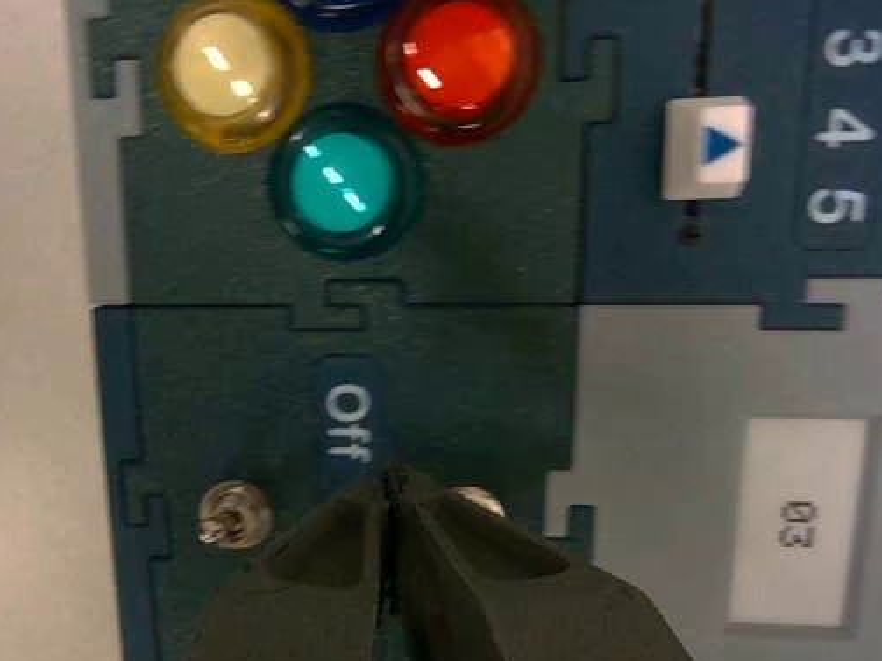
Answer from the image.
**Question:** Planning a pinch grasp: is the white label at (802,451) narrower than the 1 centimetre finger gap? True or false?
**Answer:** false

**Question:** What's the range from the camera to the white label at (802,451)? [cm] Roughly is fine. Answer in a sentence.
**Answer:** The camera is 17 centimetres from the white label at (802,451).

